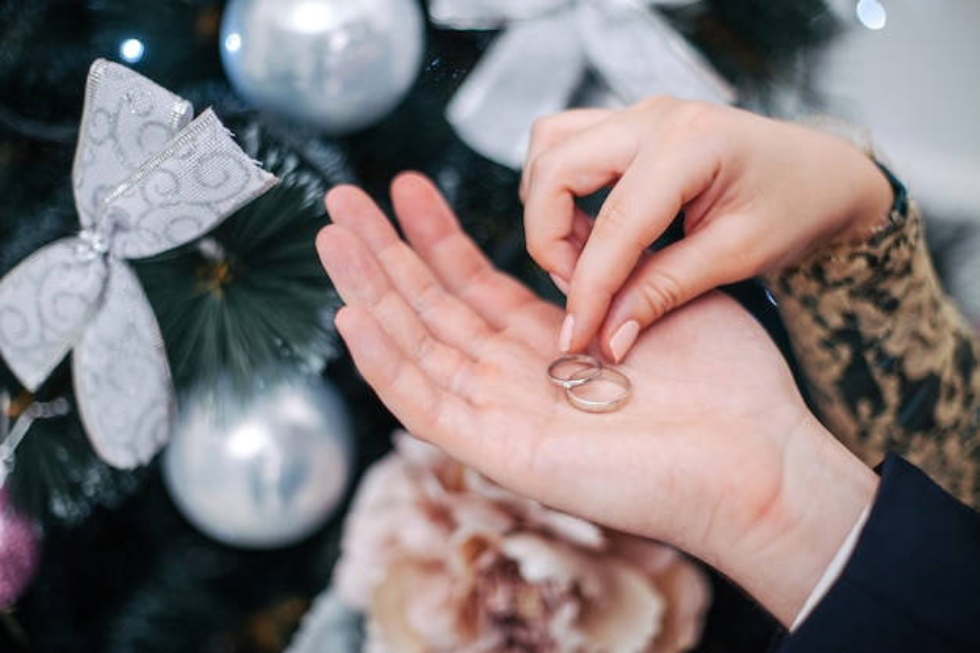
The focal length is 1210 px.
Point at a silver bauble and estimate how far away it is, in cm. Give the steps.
Pixel: (260, 462)
Edge pixels: (169, 490), (349, 434)
Size in pixels = √((349 - 169)² + (490 - 434)²) = 189 px
True size ≈ 7.5 cm
Distance = focal length × true size / size in pixels = 1210 × 7.5 / 189 = 48.0 cm
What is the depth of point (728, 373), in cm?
42.8
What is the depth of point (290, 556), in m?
0.571
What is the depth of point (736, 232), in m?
0.421
